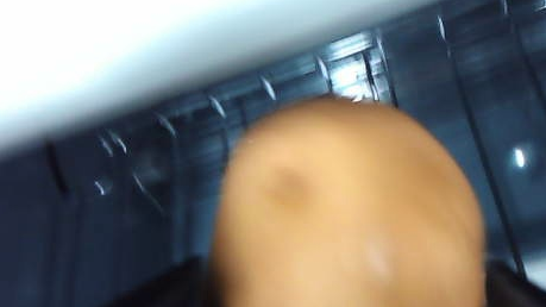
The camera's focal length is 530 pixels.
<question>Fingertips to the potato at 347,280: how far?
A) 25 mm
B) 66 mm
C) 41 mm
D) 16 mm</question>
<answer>C</answer>
